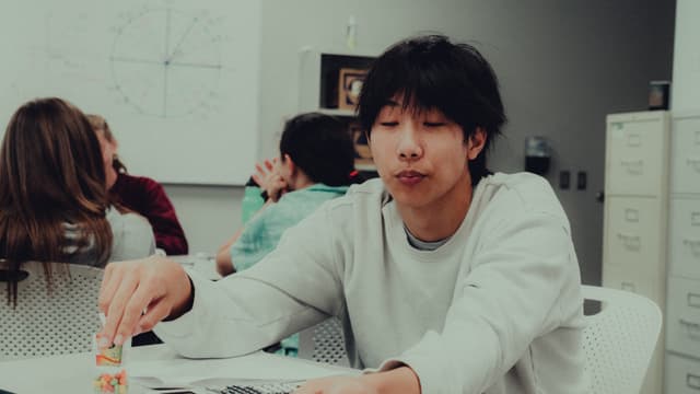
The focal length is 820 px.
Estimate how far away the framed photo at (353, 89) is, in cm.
451.6
